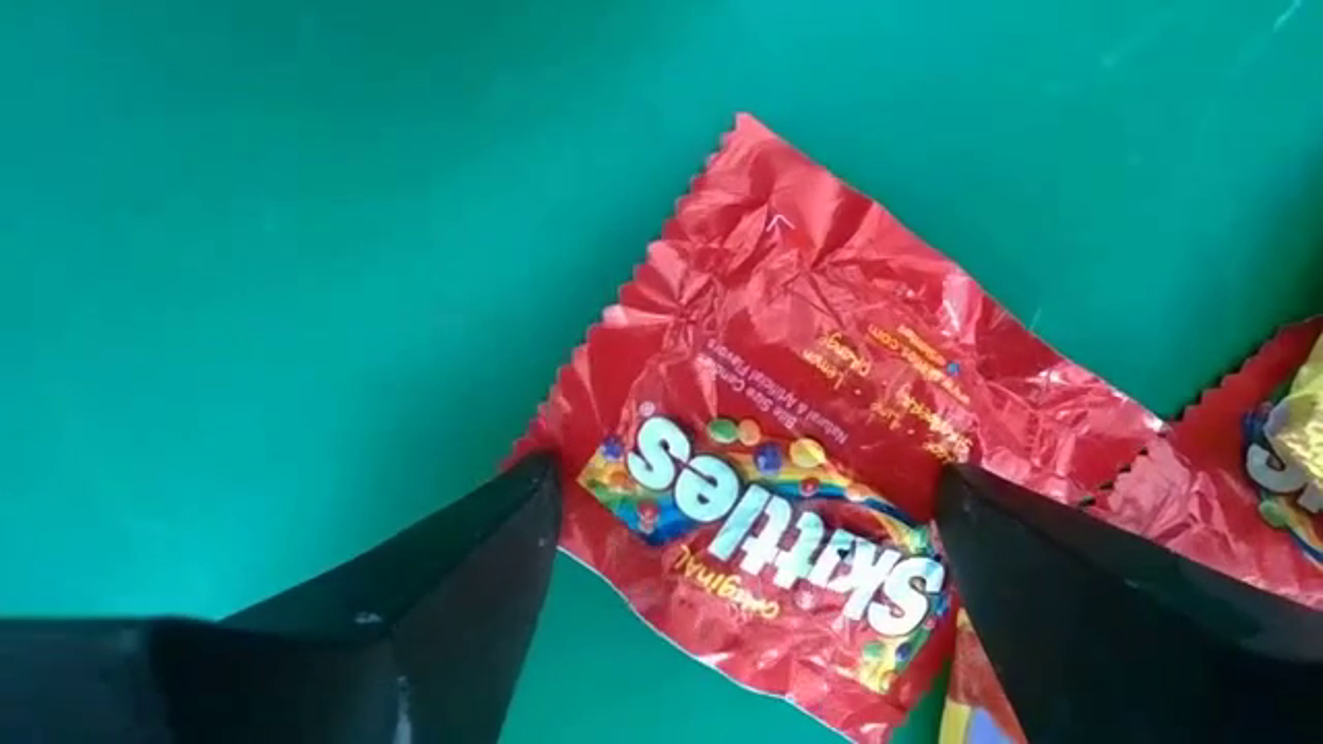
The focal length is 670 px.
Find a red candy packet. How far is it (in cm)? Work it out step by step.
Position in the image: (801, 364)
Opposite edges: (669, 637), (954, 266)
Span in the image = sqrt((954 - 669)^2 + (637 - 266)^2) = 468 px
Physical span ≈ 7.1 cm
Depth = focal length * physical span / span in the image = 670 * 7.1 / 468 = 10.2 cm
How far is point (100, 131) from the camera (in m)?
0.10
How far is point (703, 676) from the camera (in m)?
0.12
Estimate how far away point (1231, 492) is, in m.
0.11
